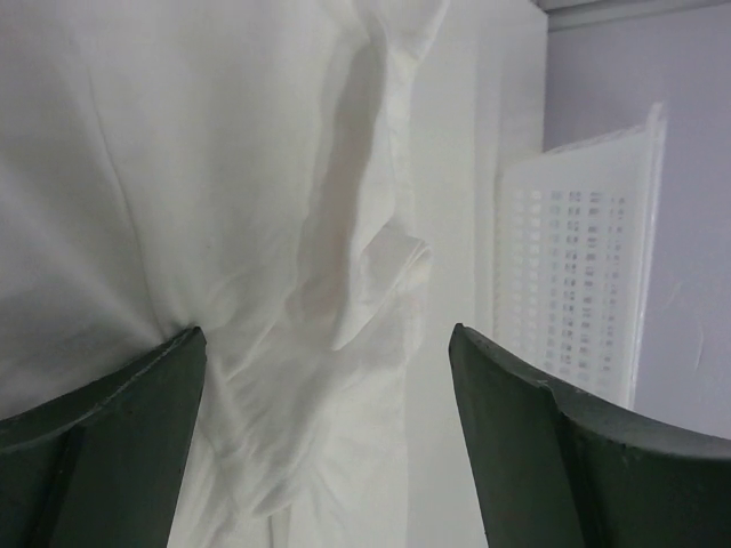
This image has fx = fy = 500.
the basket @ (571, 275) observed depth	37.3cm
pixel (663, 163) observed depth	54.7cm
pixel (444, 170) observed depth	29.7cm
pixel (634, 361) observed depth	35.6cm
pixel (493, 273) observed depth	40.5cm
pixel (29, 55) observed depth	9.7cm
